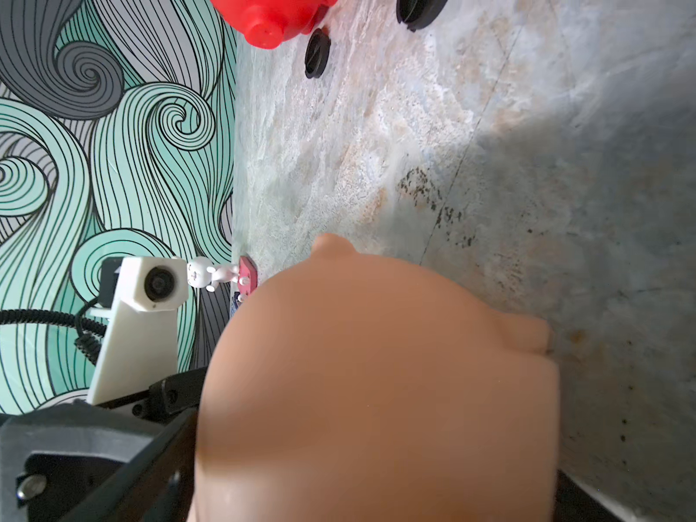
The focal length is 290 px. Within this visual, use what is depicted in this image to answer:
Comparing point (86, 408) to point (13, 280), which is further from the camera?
point (13, 280)

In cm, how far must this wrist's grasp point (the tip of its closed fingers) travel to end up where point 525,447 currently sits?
5.4

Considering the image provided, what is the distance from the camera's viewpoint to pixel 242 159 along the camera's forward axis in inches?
18.76

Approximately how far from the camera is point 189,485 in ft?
0.286

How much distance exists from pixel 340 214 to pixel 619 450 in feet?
0.577

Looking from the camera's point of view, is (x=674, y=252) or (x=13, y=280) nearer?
(x=674, y=252)

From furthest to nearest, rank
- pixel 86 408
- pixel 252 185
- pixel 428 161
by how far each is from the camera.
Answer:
pixel 252 185 → pixel 428 161 → pixel 86 408

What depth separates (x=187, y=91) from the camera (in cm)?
55.0

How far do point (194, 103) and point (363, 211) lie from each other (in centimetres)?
54.5

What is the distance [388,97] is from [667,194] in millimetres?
135

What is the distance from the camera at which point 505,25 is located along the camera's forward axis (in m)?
0.123

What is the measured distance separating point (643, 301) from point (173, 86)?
27.18 inches

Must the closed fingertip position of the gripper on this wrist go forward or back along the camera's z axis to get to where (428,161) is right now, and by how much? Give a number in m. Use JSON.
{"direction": "forward", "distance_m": 0.057}

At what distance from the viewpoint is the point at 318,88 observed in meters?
0.255

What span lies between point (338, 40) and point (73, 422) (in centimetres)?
26.6

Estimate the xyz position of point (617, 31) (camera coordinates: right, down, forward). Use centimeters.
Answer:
(8.3, -6.7, 9.5)

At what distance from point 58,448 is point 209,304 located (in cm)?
54.6

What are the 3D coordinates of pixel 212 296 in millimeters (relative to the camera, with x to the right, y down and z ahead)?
(-293, 70, 616)

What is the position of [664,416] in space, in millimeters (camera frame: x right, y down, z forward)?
(86, 40, 85)

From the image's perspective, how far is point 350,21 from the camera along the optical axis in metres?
0.214

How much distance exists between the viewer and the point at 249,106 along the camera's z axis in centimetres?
44.0

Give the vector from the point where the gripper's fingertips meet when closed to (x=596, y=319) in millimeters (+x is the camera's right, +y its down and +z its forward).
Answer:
(83, -32, 2)

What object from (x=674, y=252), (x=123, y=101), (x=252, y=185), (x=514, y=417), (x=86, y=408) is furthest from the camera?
(x=123, y=101)

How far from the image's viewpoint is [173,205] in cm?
55.6

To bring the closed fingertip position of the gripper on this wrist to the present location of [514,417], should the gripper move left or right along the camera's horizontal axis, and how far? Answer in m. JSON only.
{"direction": "right", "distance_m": 0.040}

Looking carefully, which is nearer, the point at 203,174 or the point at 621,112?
the point at 621,112

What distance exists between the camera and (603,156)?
97mm
